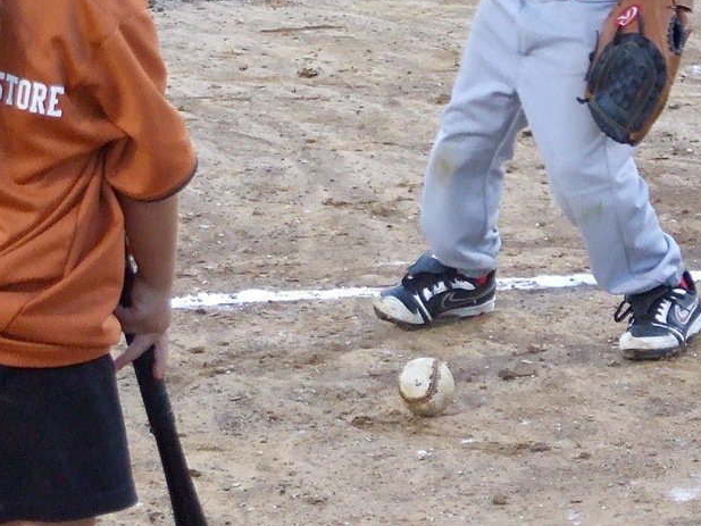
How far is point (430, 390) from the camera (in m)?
8.992
